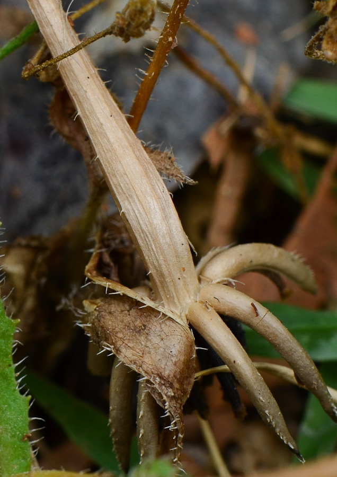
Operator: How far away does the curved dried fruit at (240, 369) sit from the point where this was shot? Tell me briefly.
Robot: Approximately 77 millimeters.
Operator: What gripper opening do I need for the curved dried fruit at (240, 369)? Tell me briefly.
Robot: I'd say 2 millimeters.
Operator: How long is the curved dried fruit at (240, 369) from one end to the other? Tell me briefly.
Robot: Probably 21 millimeters.
